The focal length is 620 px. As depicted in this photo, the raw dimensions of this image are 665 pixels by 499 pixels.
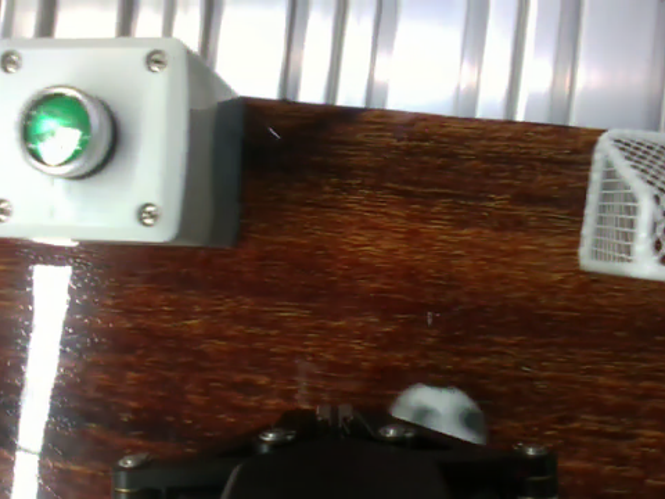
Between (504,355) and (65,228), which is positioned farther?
(504,355)

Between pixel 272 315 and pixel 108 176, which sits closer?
pixel 108 176

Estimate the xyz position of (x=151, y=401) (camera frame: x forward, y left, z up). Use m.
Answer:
(0.287, 0.082, -0.069)

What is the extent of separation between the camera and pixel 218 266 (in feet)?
0.934

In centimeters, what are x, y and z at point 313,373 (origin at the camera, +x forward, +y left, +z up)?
(27.8, 0.8, -5.5)

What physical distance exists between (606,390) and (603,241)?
66mm

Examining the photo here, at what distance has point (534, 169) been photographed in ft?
0.879

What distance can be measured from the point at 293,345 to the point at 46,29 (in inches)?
7.46

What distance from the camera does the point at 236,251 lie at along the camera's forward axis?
28.4 centimetres

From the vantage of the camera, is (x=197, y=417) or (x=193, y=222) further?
(x=197, y=417)

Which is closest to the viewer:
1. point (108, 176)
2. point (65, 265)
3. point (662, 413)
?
point (108, 176)

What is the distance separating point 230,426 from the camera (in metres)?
0.281

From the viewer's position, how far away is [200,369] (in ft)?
0.934

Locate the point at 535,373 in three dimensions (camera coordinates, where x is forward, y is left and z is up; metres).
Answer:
(0.265, -0.086, -0.053)

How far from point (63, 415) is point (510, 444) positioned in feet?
0.660

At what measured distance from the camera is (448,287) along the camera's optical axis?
0.271 metres

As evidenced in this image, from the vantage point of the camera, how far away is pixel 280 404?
27.9cm

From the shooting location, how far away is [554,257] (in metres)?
0.266

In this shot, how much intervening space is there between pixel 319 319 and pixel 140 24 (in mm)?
161

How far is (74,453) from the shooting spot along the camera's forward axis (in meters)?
0.291

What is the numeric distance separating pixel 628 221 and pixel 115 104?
0.586ft

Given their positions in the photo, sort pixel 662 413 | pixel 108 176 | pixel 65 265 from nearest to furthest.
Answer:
pixel 108 176
pixel 662 413
pixel 65 265

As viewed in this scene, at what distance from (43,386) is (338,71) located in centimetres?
19.8
